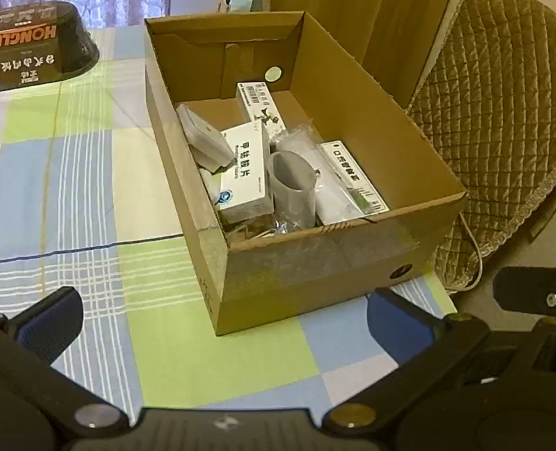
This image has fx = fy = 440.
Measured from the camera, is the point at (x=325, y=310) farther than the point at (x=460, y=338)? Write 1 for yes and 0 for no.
1
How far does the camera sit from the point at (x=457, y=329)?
About 0.093 m.
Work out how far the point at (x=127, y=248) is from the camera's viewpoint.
About 0.400 m.
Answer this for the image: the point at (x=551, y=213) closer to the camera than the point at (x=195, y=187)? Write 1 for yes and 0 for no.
0
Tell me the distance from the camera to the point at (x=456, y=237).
About 0.885 m.
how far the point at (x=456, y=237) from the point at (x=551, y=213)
About 0.220 m.
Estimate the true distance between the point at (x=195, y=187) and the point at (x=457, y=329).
About 0.247 m.
